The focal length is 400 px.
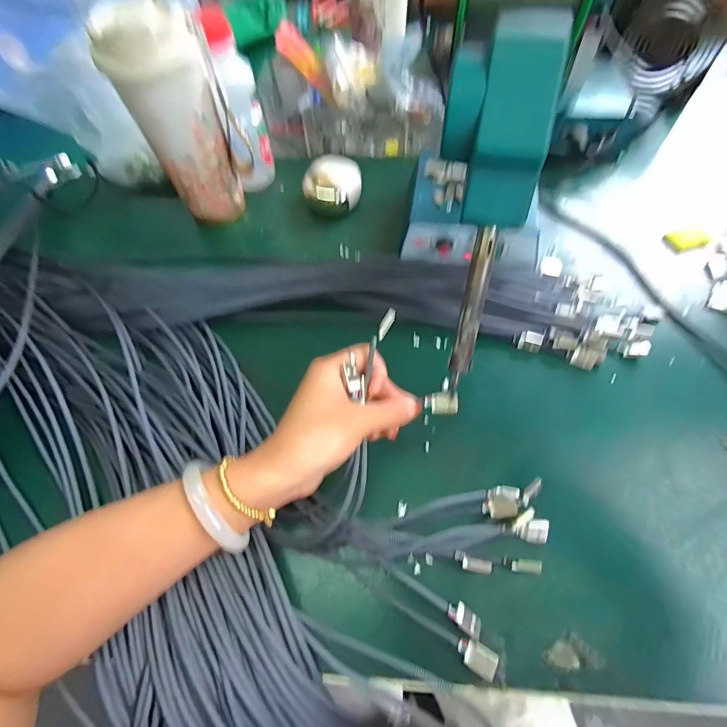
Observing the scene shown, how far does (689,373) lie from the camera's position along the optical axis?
1.120 ft

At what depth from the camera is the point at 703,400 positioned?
32.9 centimetres

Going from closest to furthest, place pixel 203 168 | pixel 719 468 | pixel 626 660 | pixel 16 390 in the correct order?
pixel 626 660
pixel 719 468
pixel 16 390
pixel 203 168

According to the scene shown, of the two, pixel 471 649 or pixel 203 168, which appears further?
pixel 203 168

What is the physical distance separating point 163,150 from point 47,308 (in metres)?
0.186

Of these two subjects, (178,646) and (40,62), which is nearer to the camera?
(178,646)

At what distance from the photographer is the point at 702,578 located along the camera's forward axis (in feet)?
0.863

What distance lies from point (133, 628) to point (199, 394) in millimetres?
171

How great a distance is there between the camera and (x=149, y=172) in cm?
49.8

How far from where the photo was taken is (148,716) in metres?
0.245

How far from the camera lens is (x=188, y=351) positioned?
0.366 m

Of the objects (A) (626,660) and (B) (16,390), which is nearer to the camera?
(A) (626,660)

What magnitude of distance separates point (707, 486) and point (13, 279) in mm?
623

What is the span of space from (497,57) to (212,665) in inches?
14.98

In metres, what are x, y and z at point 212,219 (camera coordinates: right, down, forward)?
(-0.173, -0.165, 0.453)

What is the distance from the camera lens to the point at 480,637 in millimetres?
253

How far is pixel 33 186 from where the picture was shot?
0.487 meters

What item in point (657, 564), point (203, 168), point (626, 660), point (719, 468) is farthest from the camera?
point (203, 168)

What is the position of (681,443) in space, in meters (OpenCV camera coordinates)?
(0.251, 0.063, 0.313)

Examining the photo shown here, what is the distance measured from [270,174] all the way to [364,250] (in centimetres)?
16.9

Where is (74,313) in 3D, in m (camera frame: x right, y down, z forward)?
(-0.276, -0.048, 0.377)

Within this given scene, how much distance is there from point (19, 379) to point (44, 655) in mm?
226

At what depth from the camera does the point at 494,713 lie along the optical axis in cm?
41.0
